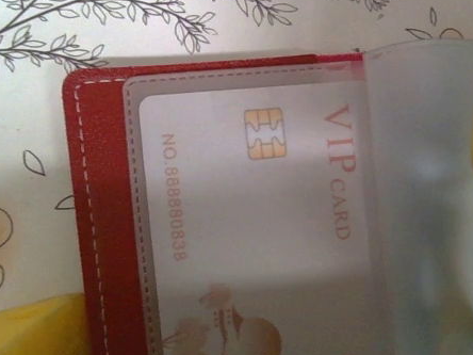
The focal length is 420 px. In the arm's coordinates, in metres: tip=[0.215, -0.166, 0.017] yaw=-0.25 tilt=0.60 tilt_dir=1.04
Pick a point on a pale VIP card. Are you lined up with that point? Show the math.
Pale VIP card: at (271, 322)
Spot straight below the gripper: (290, 307)
Offset right in the picture ≈ -0.006 m
Offset up in the picture ≈ -0.002 m
Picture right, in the arm's axes = (cos(yaw), sin(yaw)) = (cos(-0.25), sin(-0.25)) = (0.969, -0.247)
Picture up, in the arm's axes = (-sin(yaw), cos(yaw)) = (0.247, 0.969)
Move = offset right × picture right + offset up × picture up = -0.006 × (0.969, -0.247) + (-0.002) × (0.247, 0.969) = (-0.006, 0.000) m
Goal = tip + move = (0.215, -0.166) + (-0.006, 0.000) = (0.209, -0.166) m
Distance to move = √((-0.006)² + 0.000²) = 0.006 m
Lined up (within 0.02 m)? 0.006 < 0.02, so yes
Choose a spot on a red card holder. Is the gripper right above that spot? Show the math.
Red card holder: at (93, 91)
Spot straight below the gripper: (290, 307)
Offset right in the picture ≈ -0.043 m
Offset up in the picture ≈ 0.048 m
Picture right, in the arm's axes = (cos(yaw), sin(yaw)) = (cos(-0.25), sin(-0.25)) = (0.969, -0.247)
Picture up, in the arm's axes = (-sin(yaw), cos(yaw)) = (0.247, 0.969)
Move = offset right × picture right + offset up × picture up = -0.043 × (0.969, -0.247) + 0.048 × (0.247, 0.969) = (-0.030, 0.057) m
Goal = tip + move = (0.215, -0.166) + (-0.030, 0.057) = (0.185, -0.109) m
Distance to move = √((-0.030)² + 0.057²) = 0.064 m
Lined up (within 0.02 m)? 0.064 ≥ 0.02, so no
